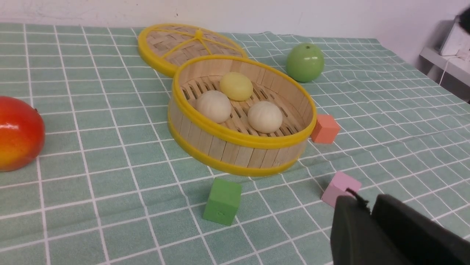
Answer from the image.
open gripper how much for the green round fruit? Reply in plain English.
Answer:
About 0.075 m, judging by the image.
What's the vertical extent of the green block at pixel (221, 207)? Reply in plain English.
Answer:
It stands 0.034 m high.
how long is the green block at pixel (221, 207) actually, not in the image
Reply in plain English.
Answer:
About 0.048 m, I think.
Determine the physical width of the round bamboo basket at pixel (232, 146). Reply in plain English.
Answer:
About 0.199 m.
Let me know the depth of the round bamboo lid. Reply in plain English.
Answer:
0.620 m or so.
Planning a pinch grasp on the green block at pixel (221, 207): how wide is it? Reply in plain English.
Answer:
Around 0.034 m, I'd say.
